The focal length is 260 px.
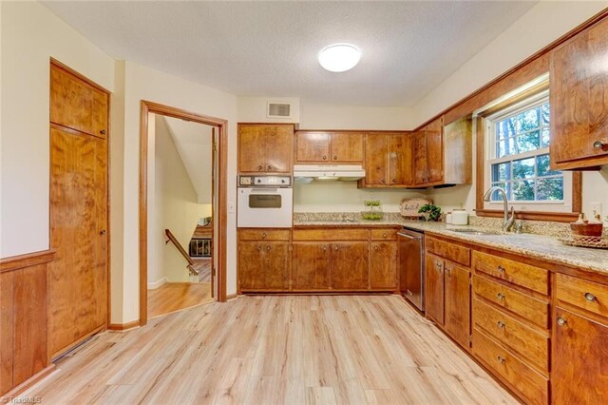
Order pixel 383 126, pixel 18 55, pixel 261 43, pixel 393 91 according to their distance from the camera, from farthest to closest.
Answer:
pixel 383 126 → pixel 393 91 → pixel 261 43 → pixel 18 55

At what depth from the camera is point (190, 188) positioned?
4965 mm

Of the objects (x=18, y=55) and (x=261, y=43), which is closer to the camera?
(x=18, y=55)

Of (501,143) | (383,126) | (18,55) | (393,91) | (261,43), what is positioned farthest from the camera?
(383,126)

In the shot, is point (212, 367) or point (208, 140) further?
point (208, 140)

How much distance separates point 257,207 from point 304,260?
2.89 feet

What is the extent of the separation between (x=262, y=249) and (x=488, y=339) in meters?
2.35

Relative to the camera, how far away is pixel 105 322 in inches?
93.4

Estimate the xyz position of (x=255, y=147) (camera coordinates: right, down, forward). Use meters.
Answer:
(-0.62, -0.69, 3.32)

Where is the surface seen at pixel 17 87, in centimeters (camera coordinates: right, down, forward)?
(-176, -70, 160)

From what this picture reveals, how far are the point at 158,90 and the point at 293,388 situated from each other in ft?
9.34

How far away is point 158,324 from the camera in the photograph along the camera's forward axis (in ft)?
8.30

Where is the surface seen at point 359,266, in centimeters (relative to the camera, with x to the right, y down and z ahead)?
(70, 81, 329)

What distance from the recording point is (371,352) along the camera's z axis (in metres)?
2.03

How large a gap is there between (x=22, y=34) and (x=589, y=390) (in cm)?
359

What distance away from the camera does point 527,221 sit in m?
2.14

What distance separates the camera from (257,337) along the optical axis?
2260 mm

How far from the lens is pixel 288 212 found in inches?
130

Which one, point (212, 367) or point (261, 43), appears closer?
point (212, 367)

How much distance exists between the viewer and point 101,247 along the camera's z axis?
234 cm

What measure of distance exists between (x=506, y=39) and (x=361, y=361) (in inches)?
106

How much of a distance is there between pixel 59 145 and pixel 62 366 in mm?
1594

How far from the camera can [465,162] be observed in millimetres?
2887
